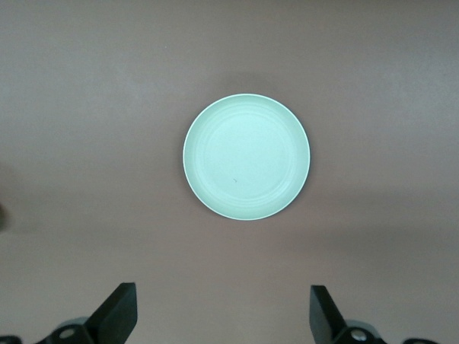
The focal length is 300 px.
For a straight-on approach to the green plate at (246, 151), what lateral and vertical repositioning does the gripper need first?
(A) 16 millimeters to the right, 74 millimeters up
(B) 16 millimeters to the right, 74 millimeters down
(A) 16 millimeters to the right, 74 millimeters up

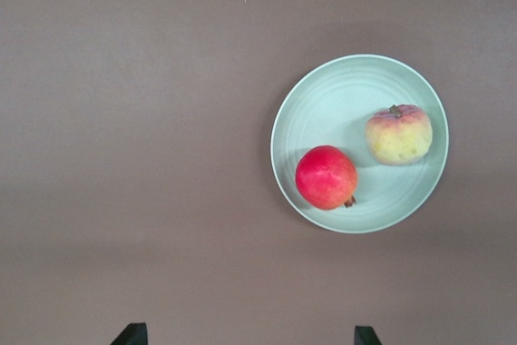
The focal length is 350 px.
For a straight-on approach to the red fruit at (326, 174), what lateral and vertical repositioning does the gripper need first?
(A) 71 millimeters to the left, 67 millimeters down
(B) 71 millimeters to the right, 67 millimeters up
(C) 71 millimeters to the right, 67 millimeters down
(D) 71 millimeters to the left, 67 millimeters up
(B) 71 millimeters to the right, 67 millimeters up

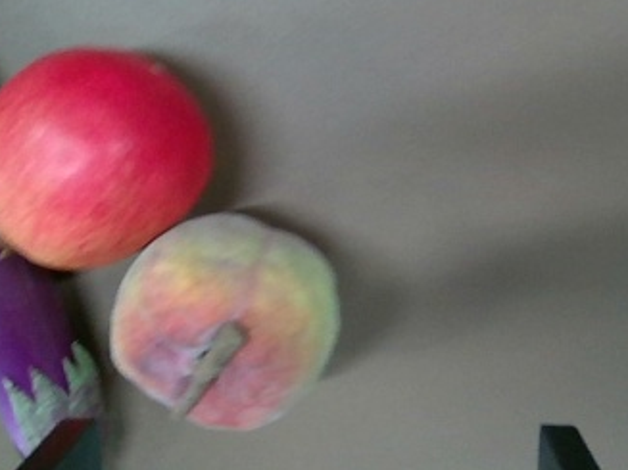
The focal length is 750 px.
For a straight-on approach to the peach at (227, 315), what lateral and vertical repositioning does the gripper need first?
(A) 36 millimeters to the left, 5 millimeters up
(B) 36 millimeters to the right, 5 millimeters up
(A) 36 millimeters to the left, 5 millimeters up

